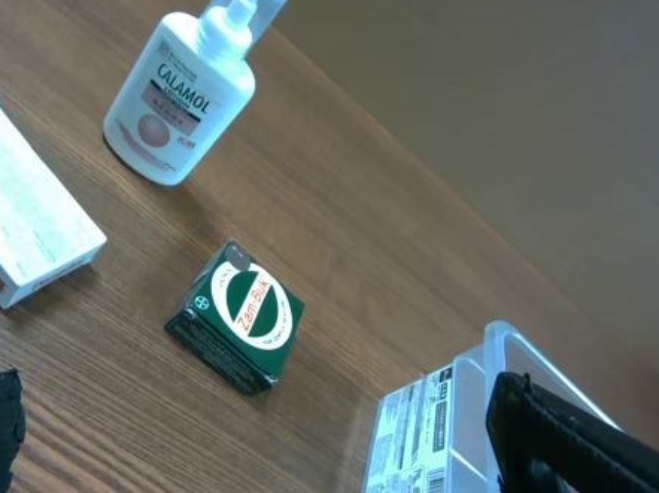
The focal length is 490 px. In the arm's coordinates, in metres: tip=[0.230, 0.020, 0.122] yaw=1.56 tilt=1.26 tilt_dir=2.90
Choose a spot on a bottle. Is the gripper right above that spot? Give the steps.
Bottle: pixel (187, 91)
Spot straight below the gripper: below the image
Error right in the image ≈ -0.002 m
Error up in the image ≈ 0.189 m
Image right, in the arm's axes = (cos(yaw), sin(yaw)) = (cos(1.56), sin(1.56)) = (0.011, 1.000)
Image up, in the arm's axes = (-sin(yaw), cos(yaw)) = (-1.000, 0.011)
Move = error right × image right + error up × image up = -0.002 × (0.011, 1.000) + 0.189 × (-1.000, 0.011) = (-0.189, 0.000) m
New position = tip + move = (0.230, 0.020) + (-0.189, 0.000) = (0.041, 0.020) m
Length of the move = √((-0.189)² + 0.000²) = 0.189 m
Lined up (within 0.02 m)? 0.189 ≥ 0.02, so no
